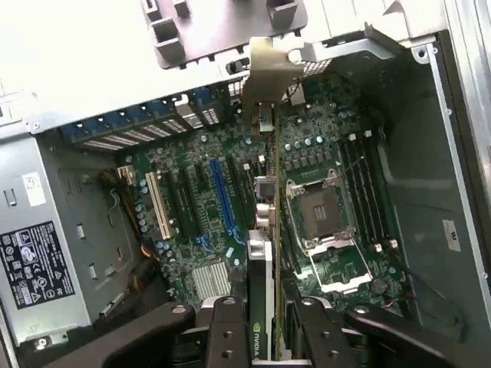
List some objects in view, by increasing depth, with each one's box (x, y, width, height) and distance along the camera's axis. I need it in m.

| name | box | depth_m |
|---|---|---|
| green motherboard | [119, 76, 290, 234] | 0.388 |
| dark gray plastic panel | [141, 0, 167, 69] | 0.395 |

